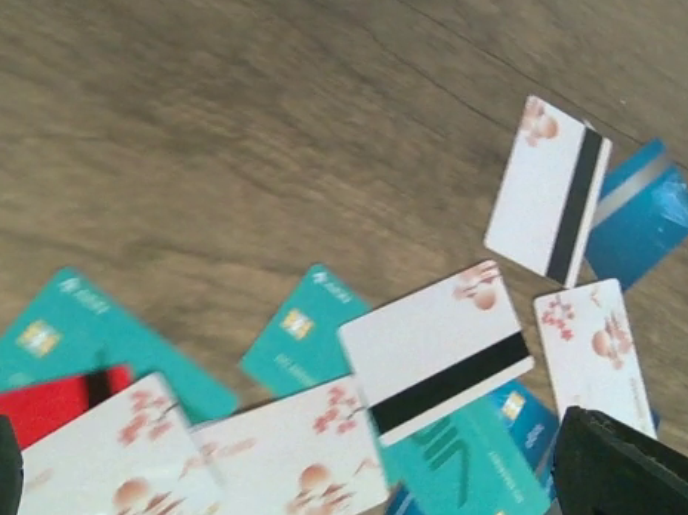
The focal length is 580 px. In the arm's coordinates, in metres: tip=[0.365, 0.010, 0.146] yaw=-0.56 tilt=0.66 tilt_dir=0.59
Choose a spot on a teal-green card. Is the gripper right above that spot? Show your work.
Teal-green card: pixel (73, 330)
Spot straight below the gripper: (182, 382)
Gap right in the picture: about -0.041 m
Gap up in the picture: about 0.019 m
Picture right, in the arm's axes = (cos(yaw), sin(yaw)) = (cos(-0.56), sin(-0.56)) = (0.847, -0.531)
Picture up, in the arm's axes = (-sin(yaw), cos(yaw)) = (0.531, 0.847)
Move = gap right * picture right + gap up * picture up = -0.041 * (0.847, -0.531) + 0.019 * (0.531, 0.847) = (-0.025, 0.038) m
Target = tip + move = (0.365, 0.010) + (-0.025, 0.038) = (0.340, 0.048) m
Length of the move = sqrt((-0.025)^2 + 0.038^2) = 0.045 m
Lined up (within 0.02 m)? 0.045 >= 0.02, so no
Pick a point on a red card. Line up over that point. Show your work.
Red card: pixel (36, 409)
Spot straight below the gripper: (182, 382)
Gap right in the picture: about -0.052 m
Gap up in the picture: about -0.008 m
Picture right, in the arm's axes = (cos(yaw), sin(yaw)) = (cos(-0.56), sin(-0.56)) = (0.847, -0.531)
Picture up, in the arm's axes = (-sin(yaw), cos(yaw)) = (0.531, 0.847)
Move = gap right * picture right + gap up * picture up = -0.052 * (0.847, -0.531) + (-0.008) * (0.531, 0.847) = (-0.048, 0.021) m
Target = tip + move = (0.365, 0.010) + (-0.048, 0.021) = (0.317, 0.031) m
Length of the move = sqrt((-0.048)^2 + 0.021^2) = 0.052 m
Already lined up (within 0.02 m)? 0.052 >= 0.02, so no
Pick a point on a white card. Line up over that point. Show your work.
White card: pixel (444, 345)
Spot straight below the gripper: (182, 382)
Gap right in the picture: about 0.114 m
Gap up in the picture: about 0.012 m
Picture right, in the arm's axes = (cos(yaw), sin(yaw)) = (cos(-0.56), sin(-0.56)) = (0.847, -0.531)
Picture up, in the arm's axes = (-sin(yaw), cos(yaw)) = (0.531, 0.847)
Move = gap right * picture right + gap up * picture up = 0.114 * (0.847, -0.531) + 0.012 * (0.531, 0.847) = (0.103, -0.050) m
Target = tip + move = (0.365, 0.010) + (0.103, -0.050) = (0.468, -0.040) m
Length of the move = sqrt(0.103^2 + (-0.050)^2) = 0.114 m
Already lined up (within 0.02 m)? 0.114 >= 0.02, so no
